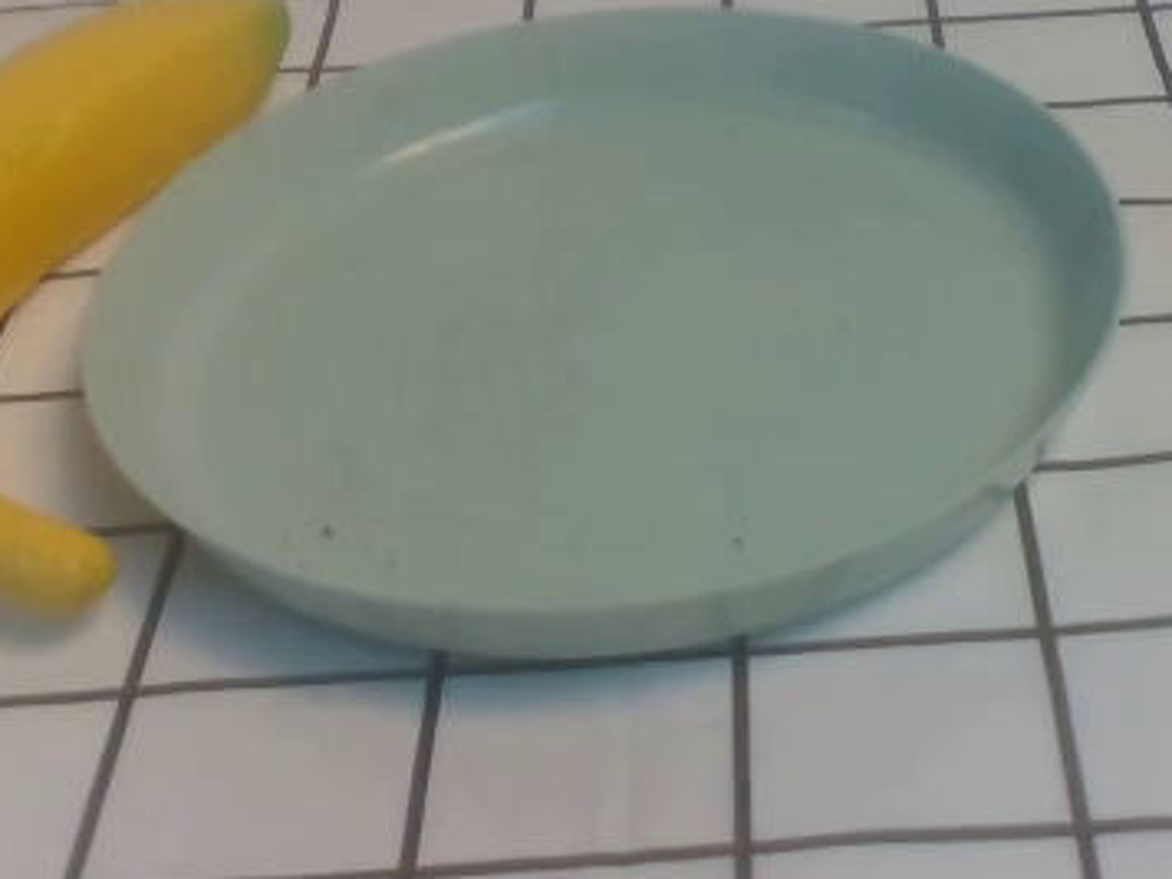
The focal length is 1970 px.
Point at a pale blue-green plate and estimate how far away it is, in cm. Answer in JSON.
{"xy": [600, 334], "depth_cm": 37.0}
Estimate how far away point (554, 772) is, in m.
0.293
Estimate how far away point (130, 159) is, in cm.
39.2
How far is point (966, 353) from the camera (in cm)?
36.1
